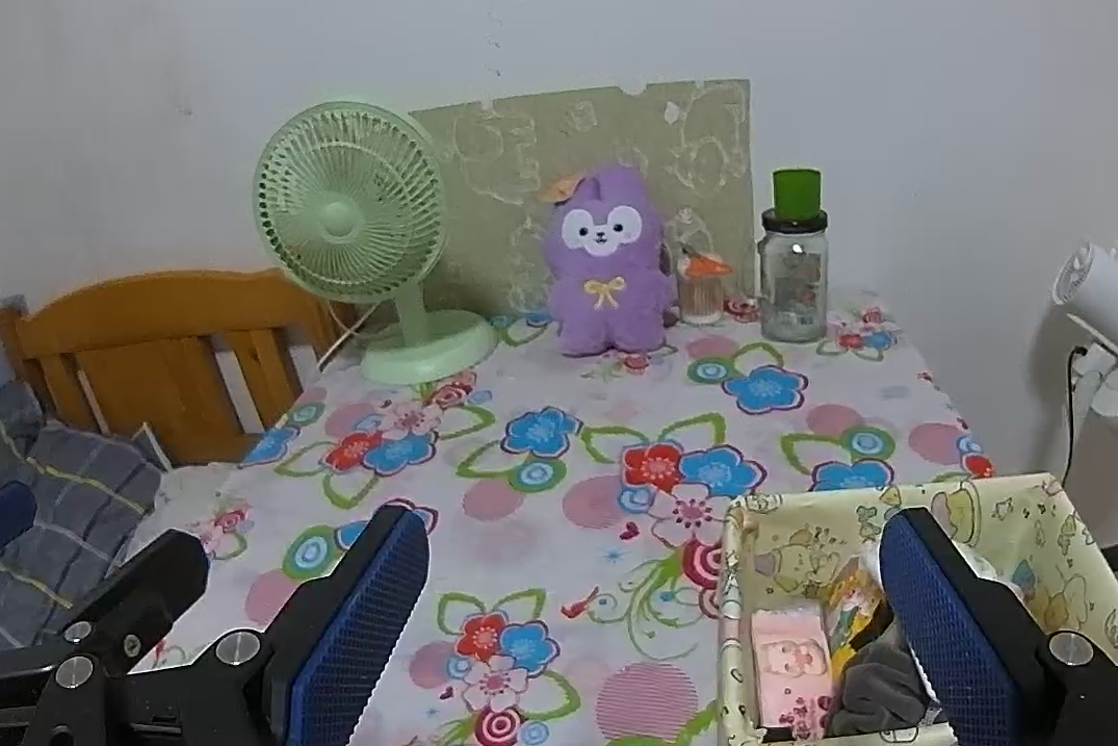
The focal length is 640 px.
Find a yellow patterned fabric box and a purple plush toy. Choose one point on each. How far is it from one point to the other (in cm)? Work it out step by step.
Yellow patterned fabric box: at (787, 546), depth ~ 33.6 cm
Purple plush toy: at (602, 246), depth ~ 70.3 cm
Difference across the image ~ 25.4 cm
Depth difference = 70.3 - 33.6 = 36.7 cm
Straight-line distance = sqrt(difference across the image**2 + depth difference**2) = sqrt(25.4**2 + 36.7**2) = 44.6 cm
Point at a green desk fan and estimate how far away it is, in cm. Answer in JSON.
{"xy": [347, 184], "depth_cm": 55.0}
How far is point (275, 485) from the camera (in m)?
0.52
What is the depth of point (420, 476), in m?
0.53
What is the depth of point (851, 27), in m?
0.68
